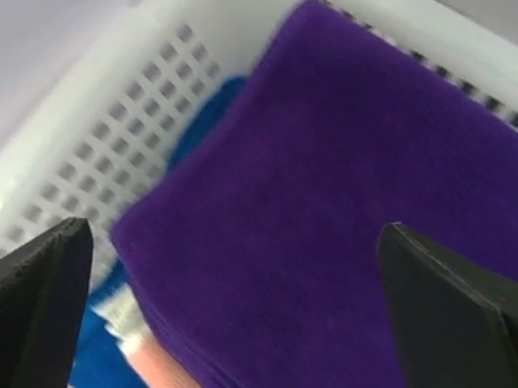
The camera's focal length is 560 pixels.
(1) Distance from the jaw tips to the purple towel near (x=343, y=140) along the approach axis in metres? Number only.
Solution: 0.067
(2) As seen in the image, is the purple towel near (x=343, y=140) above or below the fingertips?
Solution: above
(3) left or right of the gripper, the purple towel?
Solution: right
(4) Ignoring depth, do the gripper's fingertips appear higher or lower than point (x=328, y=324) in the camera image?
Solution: higher
